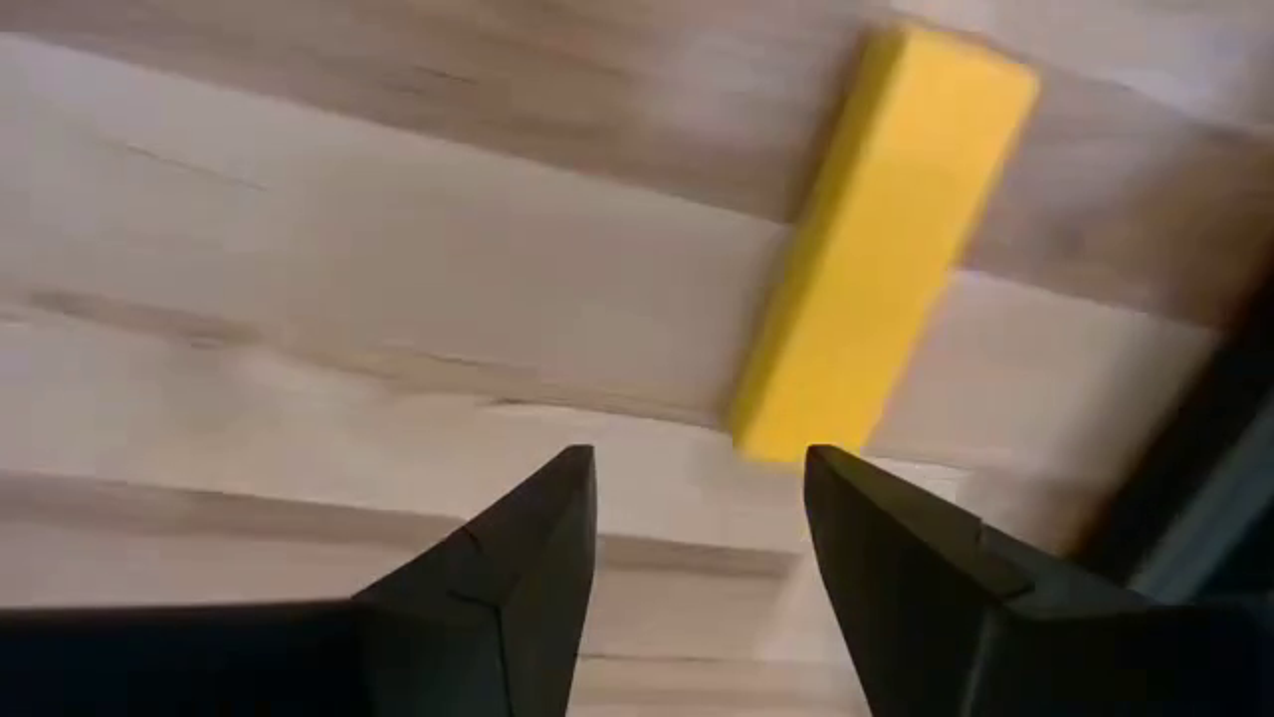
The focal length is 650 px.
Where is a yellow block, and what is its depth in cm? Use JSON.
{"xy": [944, 96], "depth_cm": 12.1}
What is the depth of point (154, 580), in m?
0.152
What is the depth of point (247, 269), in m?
0.122
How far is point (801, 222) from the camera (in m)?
0.135
